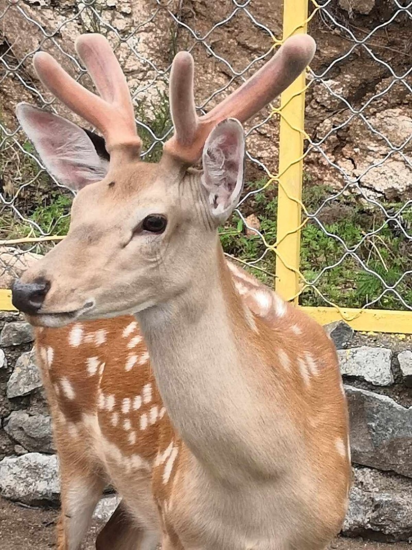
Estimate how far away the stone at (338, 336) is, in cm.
390.2
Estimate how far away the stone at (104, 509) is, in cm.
410.9
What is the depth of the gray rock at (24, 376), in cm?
418.4
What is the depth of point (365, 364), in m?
3.830
